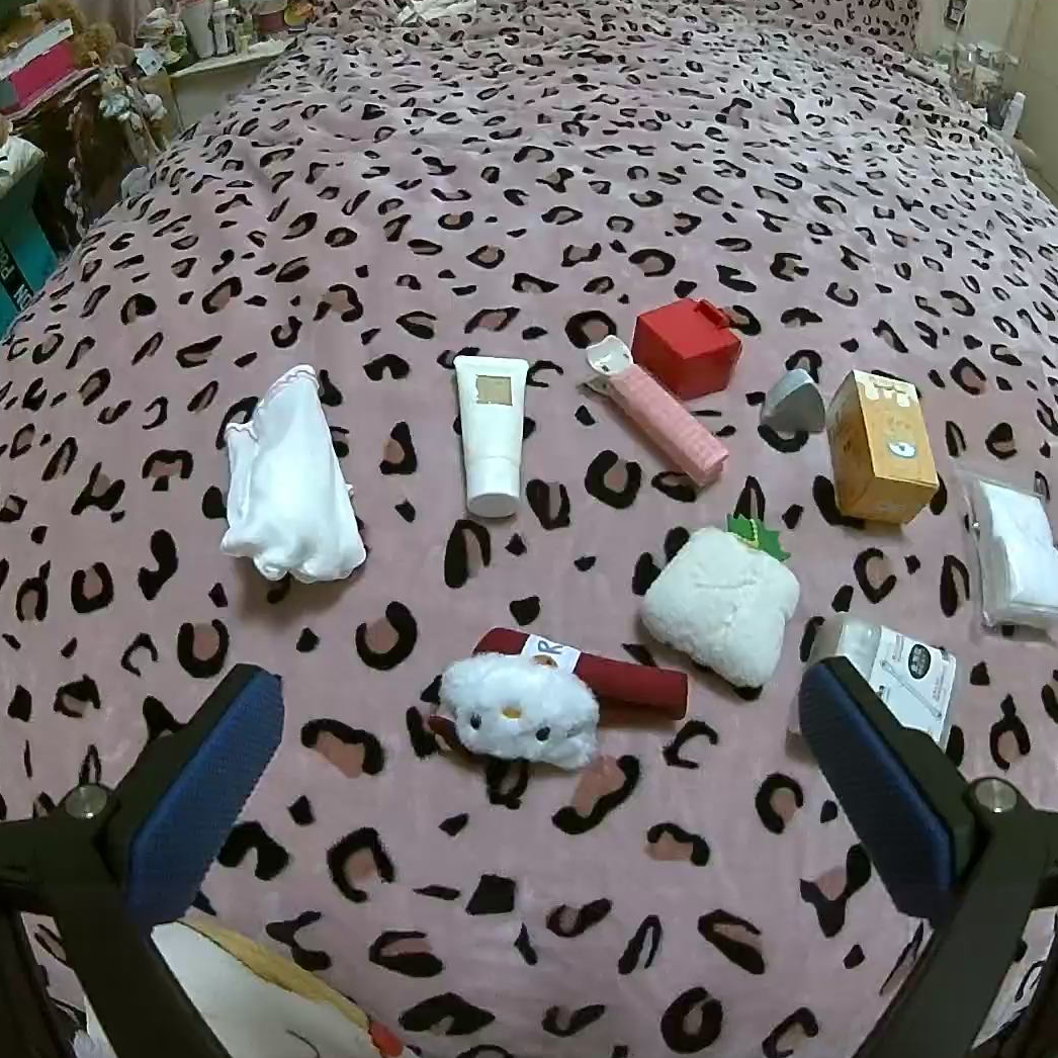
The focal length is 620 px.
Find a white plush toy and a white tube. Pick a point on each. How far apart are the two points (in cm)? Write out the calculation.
White plush toy: at (511, 709), depth ≈ 24.1 cm
White tube: at (489, 380), depth ≈ 36.2 cm
Gap across the image ≈ 15.3 cm
Depth gap = 36.2 - 24.1 = 12.1 cm
Straight-line distance = √(gap across the image² + depth gap²) = √(15.3² + 12.1²) = 19.5 cm
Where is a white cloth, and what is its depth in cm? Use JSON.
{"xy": [292, 522], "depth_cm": 27.5}
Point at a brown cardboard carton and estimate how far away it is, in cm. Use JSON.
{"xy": [876, 422], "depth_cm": 31.5}
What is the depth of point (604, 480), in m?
0.35
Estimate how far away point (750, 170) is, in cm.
57.0
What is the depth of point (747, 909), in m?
0.23
